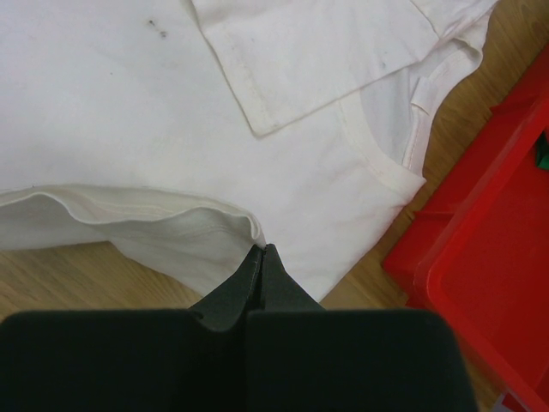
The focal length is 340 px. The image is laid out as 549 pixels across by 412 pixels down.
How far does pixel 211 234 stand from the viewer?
157mm

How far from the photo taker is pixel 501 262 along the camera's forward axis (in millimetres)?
361

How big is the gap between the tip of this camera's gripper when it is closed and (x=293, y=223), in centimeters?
13.6

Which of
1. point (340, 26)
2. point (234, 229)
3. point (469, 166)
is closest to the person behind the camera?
point (234, 229)

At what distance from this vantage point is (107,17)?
236 mm

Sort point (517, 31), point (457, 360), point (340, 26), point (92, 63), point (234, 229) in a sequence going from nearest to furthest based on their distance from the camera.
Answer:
1. point (457, 360)
2. point (234, 229)
3. point (92, 63)
4. point (340, 26)
5. point (517, 31)

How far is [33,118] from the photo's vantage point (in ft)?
0.730

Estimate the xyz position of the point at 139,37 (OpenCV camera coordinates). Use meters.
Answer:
(-0.100, -0.124, 0.243)

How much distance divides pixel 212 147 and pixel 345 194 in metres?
0.122

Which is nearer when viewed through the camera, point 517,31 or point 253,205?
point 253,205

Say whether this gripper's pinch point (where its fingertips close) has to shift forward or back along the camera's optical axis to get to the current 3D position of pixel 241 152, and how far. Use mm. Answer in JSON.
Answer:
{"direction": "forward", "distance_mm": 120}

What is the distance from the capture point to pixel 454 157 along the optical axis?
343mm

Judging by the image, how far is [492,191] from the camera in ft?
0.838

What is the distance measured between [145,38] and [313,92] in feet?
0.450

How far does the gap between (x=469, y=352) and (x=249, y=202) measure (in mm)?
226

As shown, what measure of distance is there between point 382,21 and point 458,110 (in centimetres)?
12.2

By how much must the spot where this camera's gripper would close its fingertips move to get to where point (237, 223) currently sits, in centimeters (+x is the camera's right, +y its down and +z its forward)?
(-1.2, -1.3, 0.1)

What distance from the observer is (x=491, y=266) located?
0.355m

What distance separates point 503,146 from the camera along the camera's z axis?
0.293 m

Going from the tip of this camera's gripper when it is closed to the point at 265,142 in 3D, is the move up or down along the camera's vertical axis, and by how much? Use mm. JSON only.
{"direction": "up", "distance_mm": 73}

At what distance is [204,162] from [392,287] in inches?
8.16

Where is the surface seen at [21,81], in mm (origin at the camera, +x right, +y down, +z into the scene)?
(-169, -84, 220)

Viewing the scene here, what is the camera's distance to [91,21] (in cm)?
23.3

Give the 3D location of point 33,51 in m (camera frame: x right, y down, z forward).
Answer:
(-0.163, -0.104, 0.222)

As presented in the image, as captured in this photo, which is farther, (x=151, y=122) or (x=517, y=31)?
(x=517, y=31)

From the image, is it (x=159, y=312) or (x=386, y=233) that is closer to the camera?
(x=159, y=312)

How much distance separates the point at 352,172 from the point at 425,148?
8.3 centimetres
